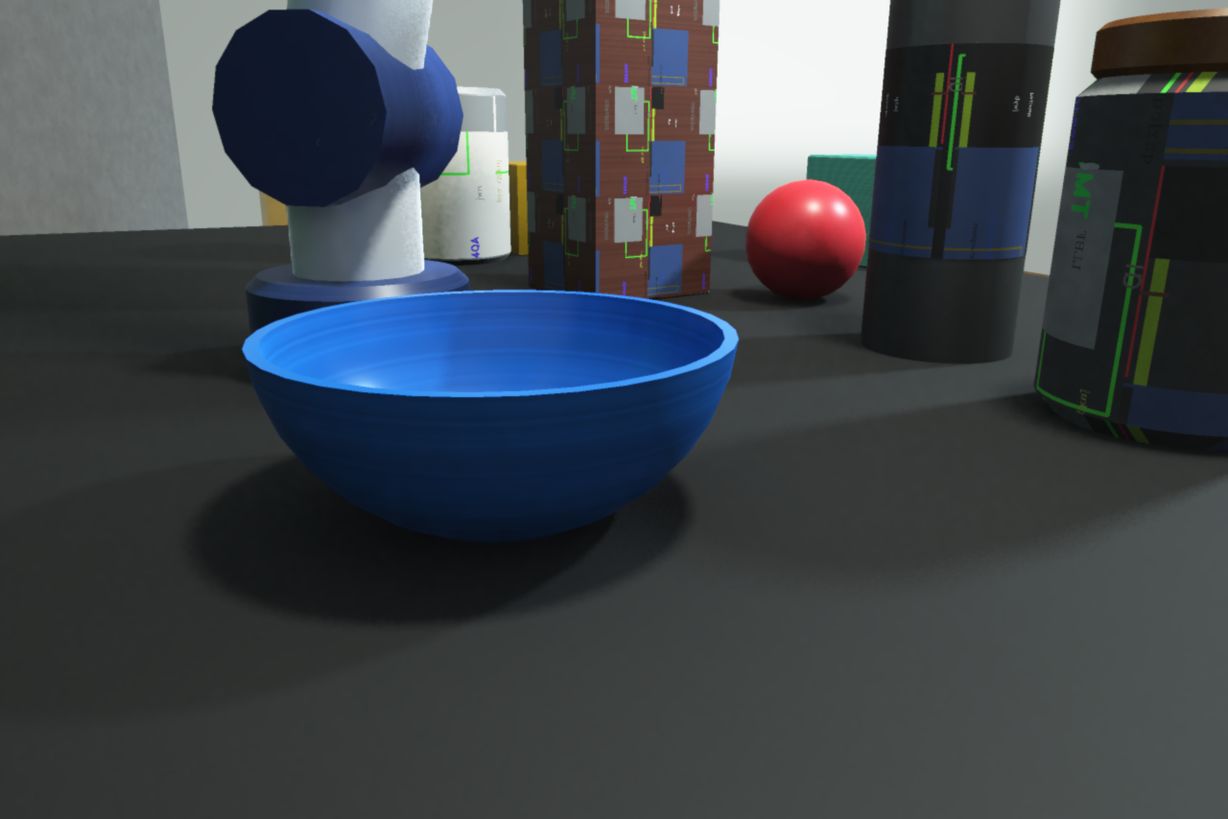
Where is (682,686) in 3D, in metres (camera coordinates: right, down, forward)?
(0.011, 0.045, 0.147)

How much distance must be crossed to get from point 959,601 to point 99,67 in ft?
16.34

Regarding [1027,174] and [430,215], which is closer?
[1027,174]

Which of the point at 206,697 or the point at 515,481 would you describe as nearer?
the point at 206,697

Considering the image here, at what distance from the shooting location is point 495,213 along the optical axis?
59.6 centimetres

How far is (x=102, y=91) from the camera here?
423.2 centimetres

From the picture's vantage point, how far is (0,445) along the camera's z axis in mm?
256

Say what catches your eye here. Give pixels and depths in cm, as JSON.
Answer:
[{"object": "ball", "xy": [805, 240], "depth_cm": 44.5}]

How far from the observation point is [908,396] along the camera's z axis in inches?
12.12

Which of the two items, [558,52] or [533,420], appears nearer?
[533,420]

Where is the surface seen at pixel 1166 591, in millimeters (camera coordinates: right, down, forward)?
(108, 35, 178)

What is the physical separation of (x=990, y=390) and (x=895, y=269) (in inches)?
2.55

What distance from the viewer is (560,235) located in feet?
1.56

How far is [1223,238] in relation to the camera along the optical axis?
0.24 metres

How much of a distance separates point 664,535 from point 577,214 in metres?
0.29

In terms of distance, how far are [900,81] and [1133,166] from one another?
11.3cm

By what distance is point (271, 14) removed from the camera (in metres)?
0.28

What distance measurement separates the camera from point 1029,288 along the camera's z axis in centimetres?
52.2
